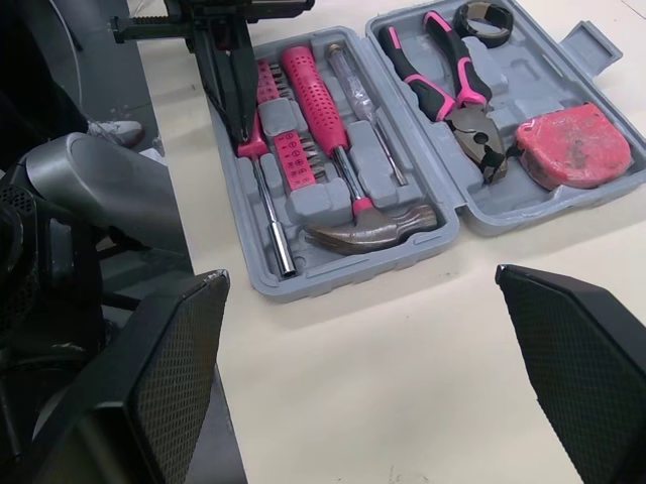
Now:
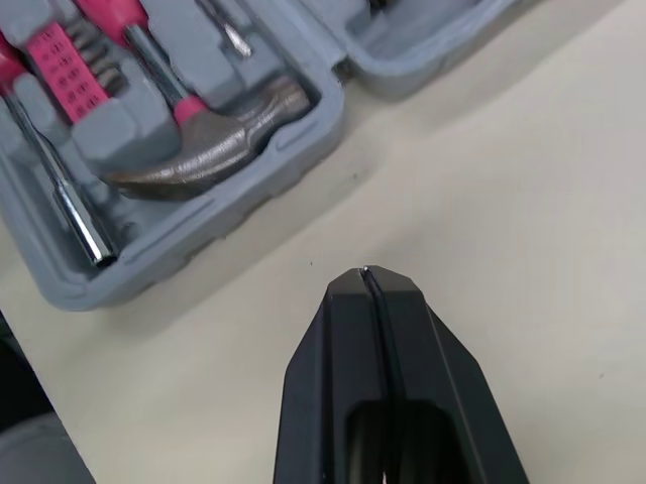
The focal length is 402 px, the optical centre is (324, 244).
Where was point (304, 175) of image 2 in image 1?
[418, 263]
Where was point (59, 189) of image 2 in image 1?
[272, 222]
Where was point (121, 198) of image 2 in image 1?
[300, 240]
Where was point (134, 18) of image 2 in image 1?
[342, 144]
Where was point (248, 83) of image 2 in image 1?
[400, 200]
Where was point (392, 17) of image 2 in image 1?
[492, 190]
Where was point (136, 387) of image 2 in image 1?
[278, 357]
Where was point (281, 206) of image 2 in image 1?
[400, 276]
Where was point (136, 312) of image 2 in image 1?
[291, 310]
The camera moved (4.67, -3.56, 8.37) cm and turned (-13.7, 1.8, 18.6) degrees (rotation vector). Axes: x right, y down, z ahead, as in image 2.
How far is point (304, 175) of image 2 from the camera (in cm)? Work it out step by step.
Match in image 1: (418, 263)
Lens distortion: small
With the camera's turn undone = (418, 263) rotated by (13.7, -1.8, -18.6) degrees = (393, 138)
Shift in x = 393 − 304 = 89 px
Pixels from centre = 393 − 324 = 69 px
Depth = (focal length × move right − pixels from centre × move ahead) / shift = (402 × 4.67 − 69 × 8.37) / 89 = (1877.34 − 577.53) / 89 = 1299.81 / 89 = 14.6 cm
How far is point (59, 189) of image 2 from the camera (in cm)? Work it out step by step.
Match in image 1: (272, 222)
Lens distortion: small
With the camera's turn undone = (272, 222) rotated by (13.7, -1.8, -18.6) degrees = (237, 145)
Shift in x = 237 − 59 = 178 px
Pixels from centre = 237 − 324 = -87 px
Depth = (focal length × move right − pixels from centre × move ahead) / shift = (402 × 4.67 − (-87) × 8.37) / 178 = (1877.34 − (-728.19)) / 178 = 2605.53 / 178 = 14.6 cm
